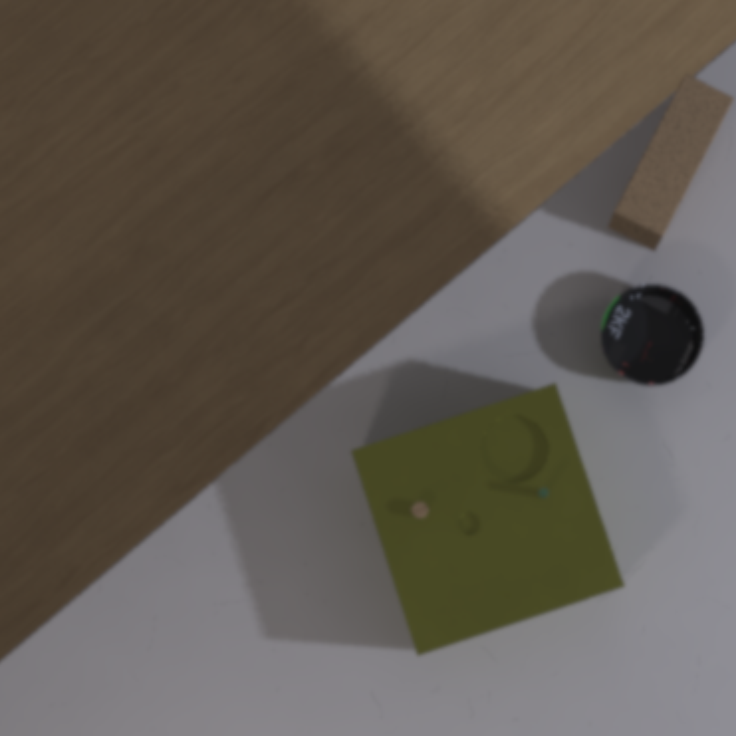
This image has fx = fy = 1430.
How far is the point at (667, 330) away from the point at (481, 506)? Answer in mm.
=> 219mm
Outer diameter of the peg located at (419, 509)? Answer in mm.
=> 12mm
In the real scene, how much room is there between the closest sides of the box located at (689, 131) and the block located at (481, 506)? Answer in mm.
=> 143mm
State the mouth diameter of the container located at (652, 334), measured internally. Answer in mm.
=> 79mm
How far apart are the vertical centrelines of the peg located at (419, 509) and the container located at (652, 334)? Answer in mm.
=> 230mm
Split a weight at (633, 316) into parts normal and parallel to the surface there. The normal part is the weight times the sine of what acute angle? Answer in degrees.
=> 90 deg
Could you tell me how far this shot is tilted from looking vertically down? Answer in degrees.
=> 9 deg
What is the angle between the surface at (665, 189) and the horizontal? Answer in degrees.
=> 0 deg
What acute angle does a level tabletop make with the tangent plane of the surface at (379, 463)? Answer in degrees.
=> 0 deg
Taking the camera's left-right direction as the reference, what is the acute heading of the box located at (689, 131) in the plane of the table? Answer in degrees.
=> 62 deg
